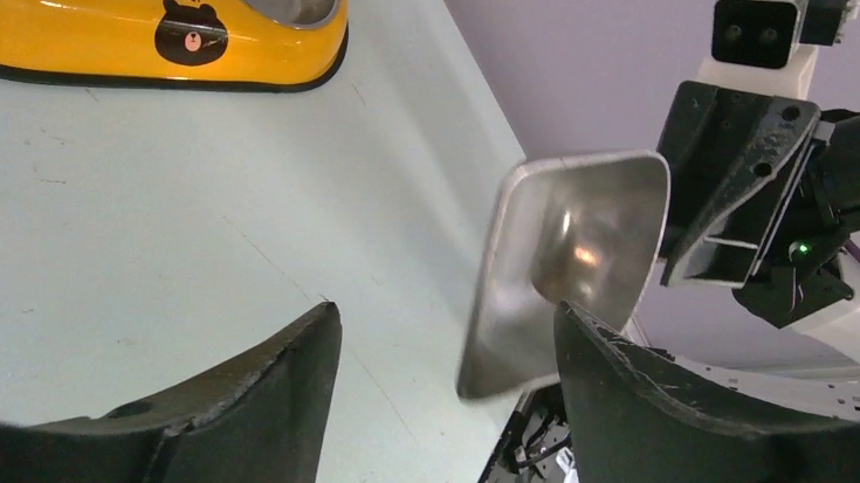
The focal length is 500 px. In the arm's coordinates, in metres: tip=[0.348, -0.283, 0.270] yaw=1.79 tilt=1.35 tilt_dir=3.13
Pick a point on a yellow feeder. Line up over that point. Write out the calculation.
Yellow feeder: pixel (183, 28)
Where the gripper would land: (150, 382)
Gap right in the picture ~ -0.040 m (measured in the arm's xy plane; from this camera angle, the point appears right of the landing spot)
Gap up in the picture ~ 0.232 m
Picture right, in the arm's axes = (cos(yaw), sin(yaw)) = (cos(1.79), sin(1.79)) = (-0.217, 0.976)
Picture up, in the arm's axes = (-sin(yaw), cos(yaw)) = (-0.976, -0.217)
Move = gap right * picture right + gap up * picture up = -0.040 * (-0.217, 0.976) + 0.232 * (-0.976, -0.217) = (-0.218, -0.089) m
Target = tip + move = (0.348, -0.283) + (-0.218, -0.089) = (0.130, -0.372) m
Distance to move = sqrt((-0.218)**2 + (-0.089)**2) = 0.235 m
Lined up to begin with (within 0.02 m)? 0.235 >= 0.02, so no
